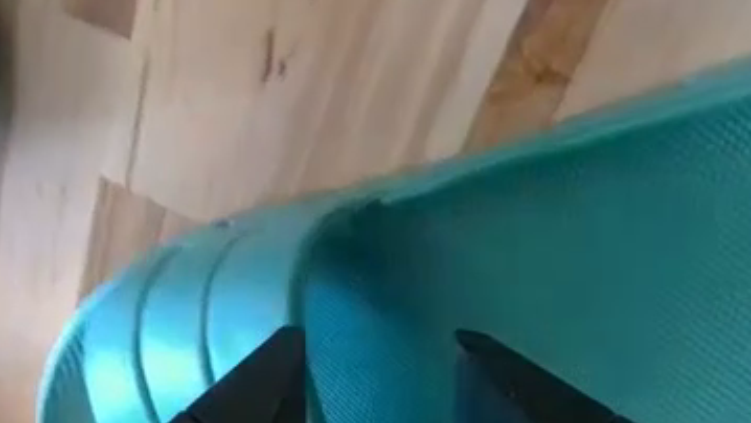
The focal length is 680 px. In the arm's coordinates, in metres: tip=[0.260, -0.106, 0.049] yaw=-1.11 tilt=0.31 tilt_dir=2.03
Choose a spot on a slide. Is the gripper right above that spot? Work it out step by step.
Slide: pixel (375, 388)
Where the gripper would land: (435, 268)
Gap right in the image ≈ -0.011 m
Gap up in the image ≈ -0.029 m
Image right, in the arm's axes = (cos(yaw), sin(yaw)) = (cos(-1.11), sin(-1.11)) = (0.445, -0.896)
Image up, in the arm's axes = (-sin(yaw), cos(yaw)) = (0.896, 0.445)
Move = gap right × image right + gap up × image up = -0.011 × (0.445, -0.896) + (-0.029) × (0.896, 0.445) = (-0.031, -0.003) m
Target = tip + move = (0.260, -0.106) + (-0.031, -0.003) = (0.229, -0.109) m
Distance to move = √((-0.031)² + (-0.003)²) = 0.031 m
Lined up (within 0.02 m)? 0.031 ≥ 0.02, so no
